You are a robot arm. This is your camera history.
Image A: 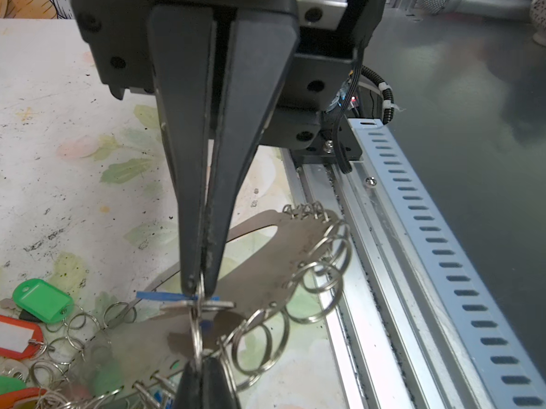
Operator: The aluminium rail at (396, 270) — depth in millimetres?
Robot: About 274 mm
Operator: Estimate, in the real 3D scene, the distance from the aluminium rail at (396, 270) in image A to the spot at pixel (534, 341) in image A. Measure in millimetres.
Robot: About 90 mm
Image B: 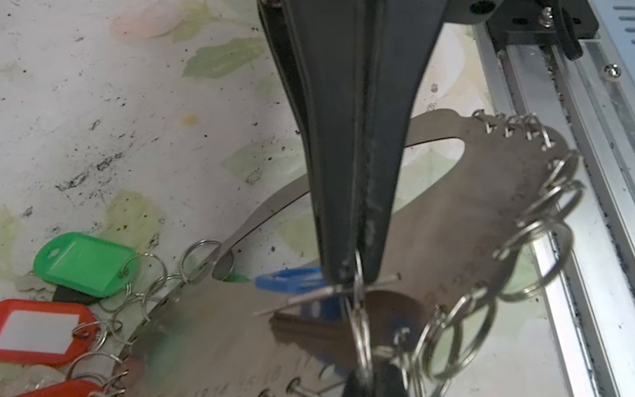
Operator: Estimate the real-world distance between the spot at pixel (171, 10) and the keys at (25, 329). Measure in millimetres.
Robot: About 193 mm
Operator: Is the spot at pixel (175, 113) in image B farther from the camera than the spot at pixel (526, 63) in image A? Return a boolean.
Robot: False
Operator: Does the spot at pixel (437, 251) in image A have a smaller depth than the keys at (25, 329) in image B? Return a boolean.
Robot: False
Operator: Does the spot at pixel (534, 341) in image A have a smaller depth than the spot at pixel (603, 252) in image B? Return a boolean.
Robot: False
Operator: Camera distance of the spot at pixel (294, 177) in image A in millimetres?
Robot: About 322 mm
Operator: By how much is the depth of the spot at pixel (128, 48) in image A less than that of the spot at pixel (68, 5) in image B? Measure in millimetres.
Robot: 215 mm
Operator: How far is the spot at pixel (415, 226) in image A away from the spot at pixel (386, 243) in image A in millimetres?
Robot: About 36 mm
